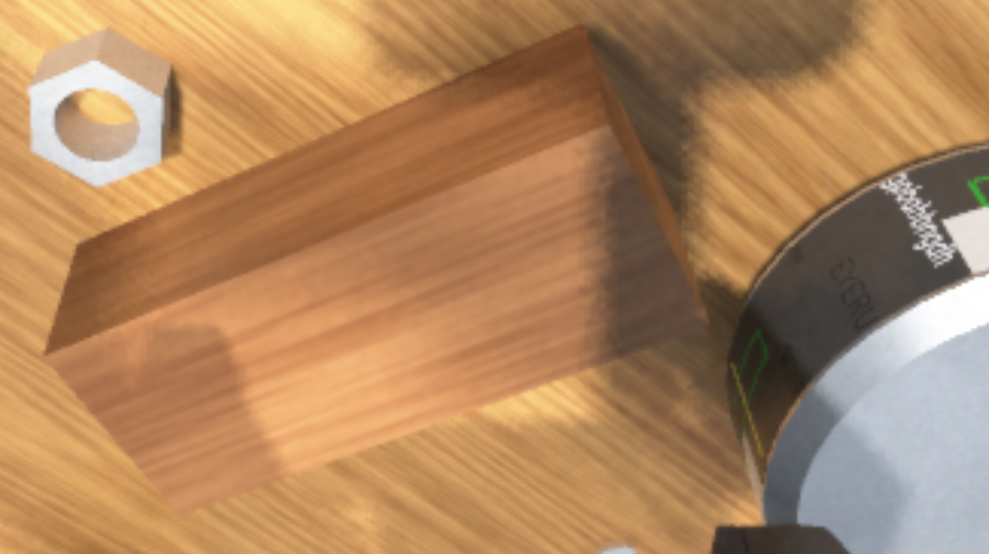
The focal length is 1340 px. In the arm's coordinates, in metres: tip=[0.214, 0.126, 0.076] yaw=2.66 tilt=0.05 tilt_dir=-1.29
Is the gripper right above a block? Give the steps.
Block: pixel (378, 281)
Where the gripper would land: (362, 14)
Error right in the picture ≈ 0.002 m
Error up in the picture ≈ -0.028 m
Picture right, in the arm's axes = (cos(yaw), sin(yaw)) = (cos(2.66), sin(2.66)) = (-0.886, 0.463)
Picture up, in the arm's axes = (-sin(yaw), cos(yaw)) = (-0.463, -0.886)
Move = error right × picture right + error up × picture up = 0.002 × (-0.886, 0.463) + (-0.028) × (-0.463, -0.886) = (0.011, 0.026) m
Target = tip + move = (0.214, 0.126) + (0.011, 0.026) = (0.225, 0.152) m
Length of the move = √(0.011² + 0.026²) = 0.028 m
Lined up (within 0.02 m)? 0.028 ≥ 0.02, so no
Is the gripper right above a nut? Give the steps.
Nut: pixel (86, 135)
Where the gripper would land: (362, 14)
Error right in the picture ≈ -0.043 m
Error up in the picture ≈ -0.018 m
Picture right, in the arm's axes = (cos(yaw), sin(yaw)) = (cos(2.66), sin(2.66)) = (-0.886, 0.463)
Picture up, in the arm's axes = (-sin(yaw), cos(yaw)) = (-0.463, -0.886)
Move = error right × picture right + error up × picture up = -0.043 × (-0.886, 0.463) + (-0.018) × (-0.463, -0.886) = (0.046, -0.004) m
Target = tip + move = (0.214, 0.126) + (0.046, -0.004) = (0.260, 0.122) m
Length of the move = √(0.046² + (-0.004)²) = 0.046 m
Lined up (within 0.02 m)? 0.046 ≥ 0.02, so no
